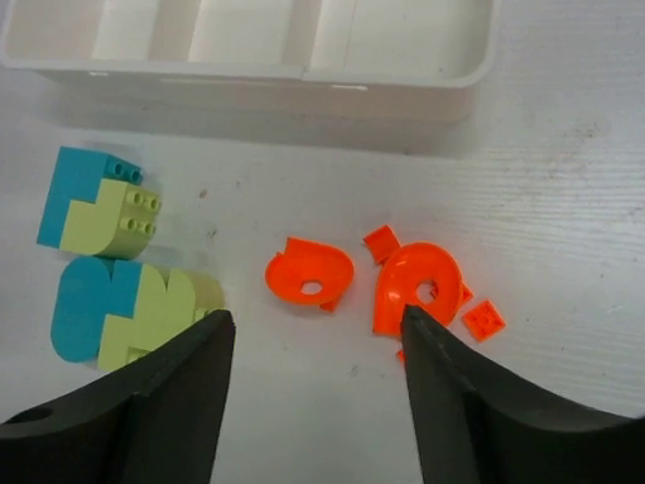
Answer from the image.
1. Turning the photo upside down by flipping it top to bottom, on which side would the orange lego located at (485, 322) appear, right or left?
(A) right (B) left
(A)
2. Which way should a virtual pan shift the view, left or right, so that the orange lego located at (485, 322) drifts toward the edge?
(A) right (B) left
(B)
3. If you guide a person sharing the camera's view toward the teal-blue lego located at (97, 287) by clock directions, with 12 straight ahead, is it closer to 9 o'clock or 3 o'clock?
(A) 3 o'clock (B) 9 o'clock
(B)
